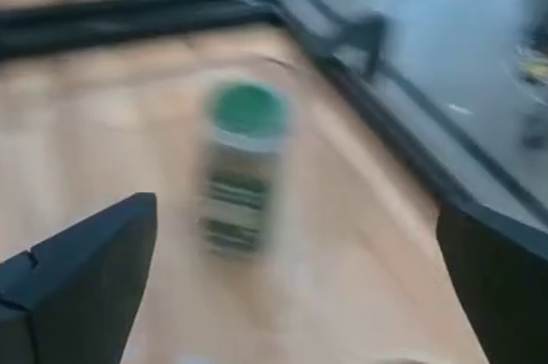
Q: Measure the width of the jar from the image.
A: 36 mm
B: 23 mm
A: A
